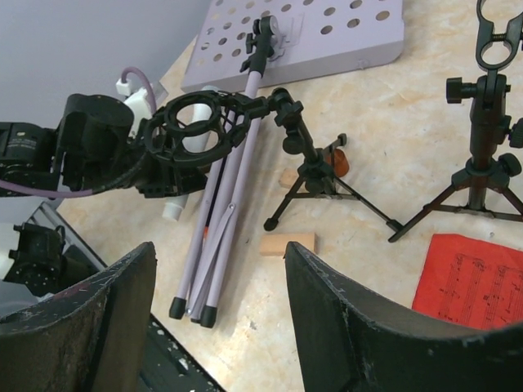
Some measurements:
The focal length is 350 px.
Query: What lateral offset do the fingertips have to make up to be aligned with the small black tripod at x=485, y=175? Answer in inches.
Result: right by 8.9
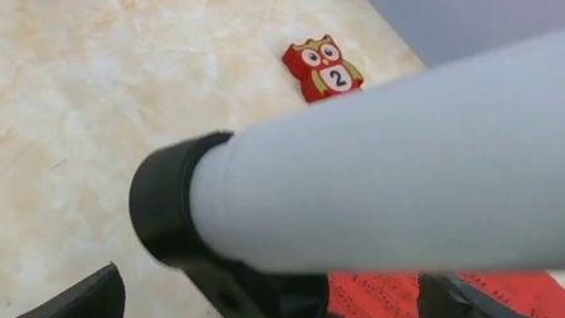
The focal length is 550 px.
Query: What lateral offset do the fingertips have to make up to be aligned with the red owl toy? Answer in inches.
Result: right by 1.8
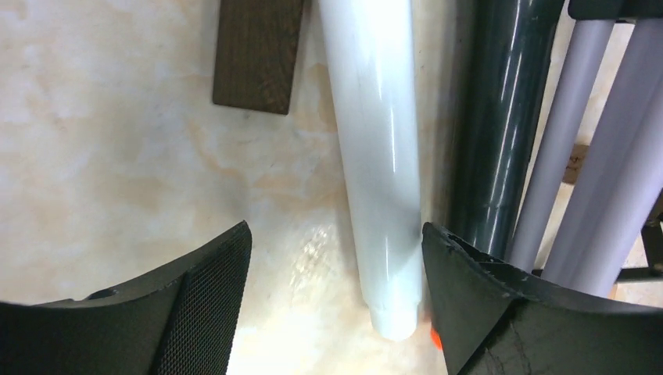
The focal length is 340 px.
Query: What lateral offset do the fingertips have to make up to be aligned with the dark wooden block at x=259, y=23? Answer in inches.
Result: left by 1.1
